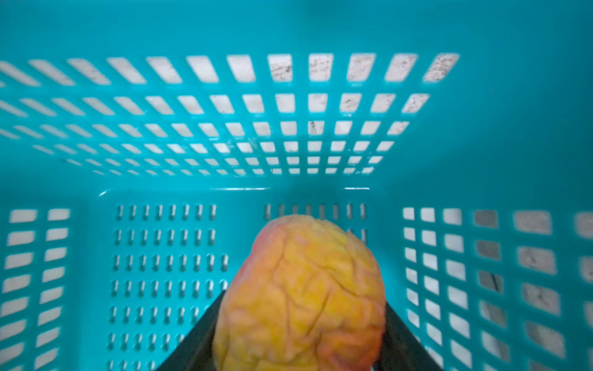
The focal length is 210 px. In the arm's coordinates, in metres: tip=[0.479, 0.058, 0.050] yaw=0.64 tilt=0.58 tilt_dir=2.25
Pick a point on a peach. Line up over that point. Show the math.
Peach: at (301, 289)
Going straight down, the gripper lands at: (300, 303)
Offset right in the picture ~ 0.001 m
Offset up in the picture ~ 0.016 m
Picture right, in the arm's axes = (cos(yaw), sin(yaw)) = (cos(0.64), sin(0.64)) = (0.802, 0.597)
Picture up, in the arm's axes = (-sin(yaw), cos(yaw)) = (-0.597, 0.802)
Move = offset right * picture right + offset up * picture up = 0.001 * (0.802, 0.597) + 0.016 * (-0.597, 0.802) = (-0.009, 0.013) m
Goal = tip + move = (0.479, 0.058) + (-0.009, 0.013) = (0.470, 0.071) m
Distance to move = sqrt((-0.009)**2 + 0.013**2) = 0.016 m
Lined up already (within 0.02 m)? 0.016 < 0.02, so yes
